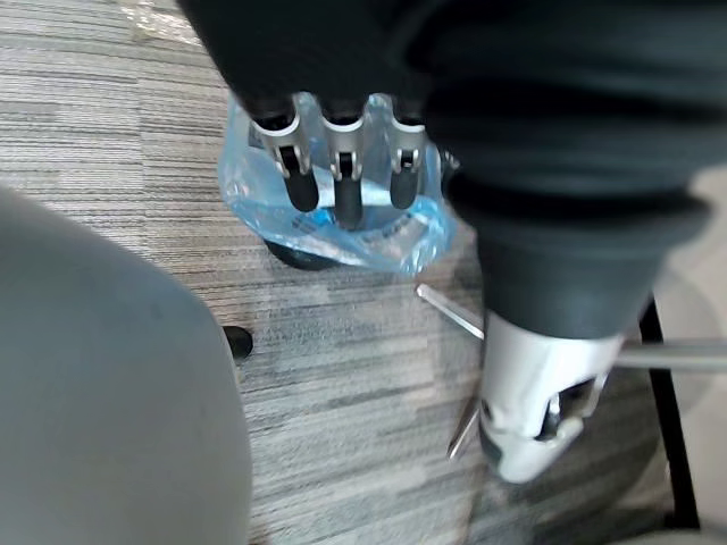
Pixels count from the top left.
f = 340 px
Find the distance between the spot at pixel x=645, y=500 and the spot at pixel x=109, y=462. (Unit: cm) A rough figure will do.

approx 113 cm

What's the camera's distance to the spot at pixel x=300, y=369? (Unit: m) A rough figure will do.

0.59 m.

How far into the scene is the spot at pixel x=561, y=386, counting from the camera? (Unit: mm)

68 mm or so.

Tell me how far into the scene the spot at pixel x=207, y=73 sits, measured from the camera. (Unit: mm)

Roughly 622 mm.

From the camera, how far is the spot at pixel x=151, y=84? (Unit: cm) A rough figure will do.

That's 58 cm.

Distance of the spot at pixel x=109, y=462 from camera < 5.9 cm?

no

